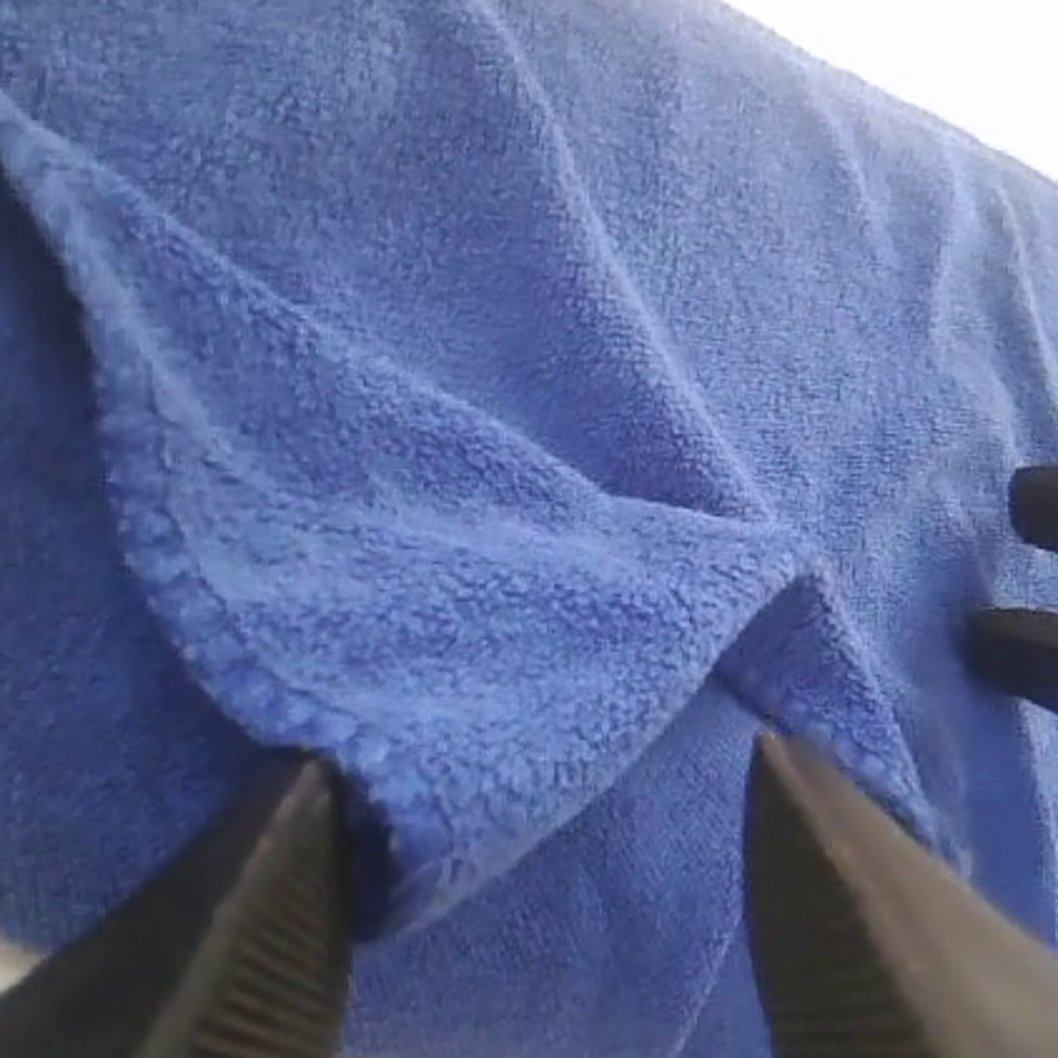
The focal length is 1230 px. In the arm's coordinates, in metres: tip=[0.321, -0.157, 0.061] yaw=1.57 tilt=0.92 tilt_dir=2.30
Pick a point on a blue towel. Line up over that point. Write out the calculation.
Blue towel: at (460, 372)
Spot straight below the gripper: (464, 821)
Gap right in the picture ≈ 0.024 m
Gap up in the picture ≈ 0.060 m
Picture right, in the arm's axes = (cos(yaw), sin(yaw)) = (cos(1.57), sin(1.57)) = (0.001, 1.000)
Picture up, in the arm's axes = (-sin(yaw), cos(yaw)) = (-1.000, 0.001)
Move = gap right × picture right + gap up × picture up = 0.024 × (0.001, 1.000) + 0.060 × (-1.000, 0.001) = (-0.060, 0.024) m
Target = tip + move = (0.321, -0.157) + (-0.060, 0.024) = (0.261, -0.133) m
Distance to move = √((-0.060)² + 0.024²) = 0.065 m
Lined up before the move (within 0.02 m)? 0.065 ≥ 0.02, so no
